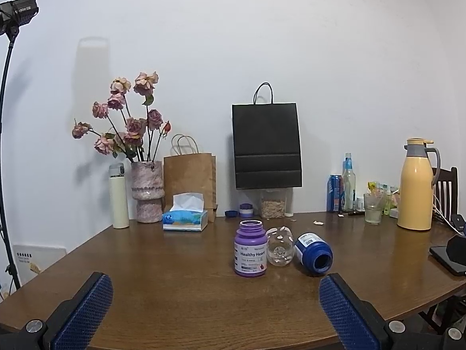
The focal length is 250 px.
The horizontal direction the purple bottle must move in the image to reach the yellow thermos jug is right.
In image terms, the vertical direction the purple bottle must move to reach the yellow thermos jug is up.
